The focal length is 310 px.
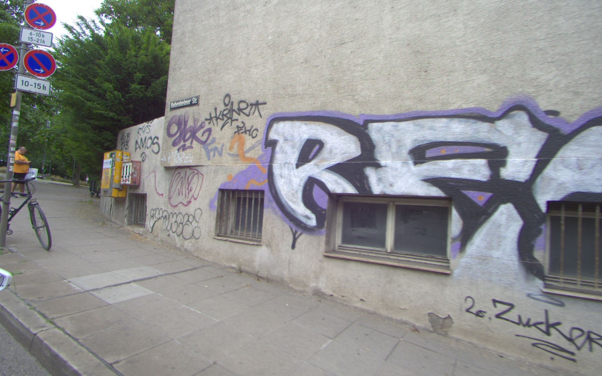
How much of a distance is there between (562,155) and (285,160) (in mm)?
3099

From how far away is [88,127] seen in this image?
27.6 ft

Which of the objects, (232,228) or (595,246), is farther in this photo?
(232,228)

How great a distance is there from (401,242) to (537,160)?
1.60 metres

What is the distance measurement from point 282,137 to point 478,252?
286 cm

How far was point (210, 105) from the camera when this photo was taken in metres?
5.37

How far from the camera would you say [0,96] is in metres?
13.6

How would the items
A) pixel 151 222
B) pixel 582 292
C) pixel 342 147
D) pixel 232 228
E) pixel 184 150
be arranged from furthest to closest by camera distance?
pixel 151 222 → pixel 184 150 → pixel 232 228 → pixel 342 147 → pixel 582 292

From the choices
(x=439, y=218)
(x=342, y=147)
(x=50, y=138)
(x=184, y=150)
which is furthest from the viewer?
(x=50, y=138)

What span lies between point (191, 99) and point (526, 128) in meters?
5.01

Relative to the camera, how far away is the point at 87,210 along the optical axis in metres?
9.27

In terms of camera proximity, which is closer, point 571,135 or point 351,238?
point 571,135

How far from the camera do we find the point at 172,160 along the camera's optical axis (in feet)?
18.8

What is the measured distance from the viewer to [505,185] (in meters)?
3.05

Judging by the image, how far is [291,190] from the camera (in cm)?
436

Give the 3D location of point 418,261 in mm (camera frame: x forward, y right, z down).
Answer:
(3714, 1398, 749)

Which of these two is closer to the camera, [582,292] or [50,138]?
[582,292]

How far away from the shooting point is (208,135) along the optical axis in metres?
5.34

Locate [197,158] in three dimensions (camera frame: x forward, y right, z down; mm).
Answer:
(5426, -1843, -645)

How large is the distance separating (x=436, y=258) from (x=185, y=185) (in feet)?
14.0

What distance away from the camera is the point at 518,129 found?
3.08 meters

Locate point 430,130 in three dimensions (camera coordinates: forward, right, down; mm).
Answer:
(3503, 1444, -716)

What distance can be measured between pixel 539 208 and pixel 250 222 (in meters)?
3.74
